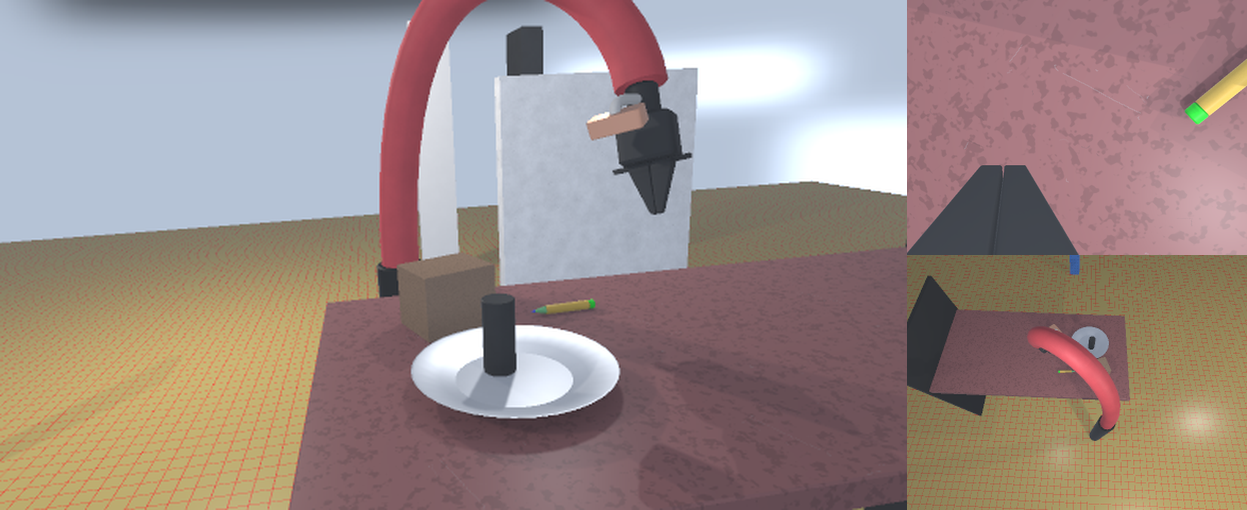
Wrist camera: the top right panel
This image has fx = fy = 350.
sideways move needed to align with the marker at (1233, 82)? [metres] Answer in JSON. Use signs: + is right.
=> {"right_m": 0.140}
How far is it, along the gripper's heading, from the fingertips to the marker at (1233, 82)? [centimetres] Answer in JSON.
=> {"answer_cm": 10.7}
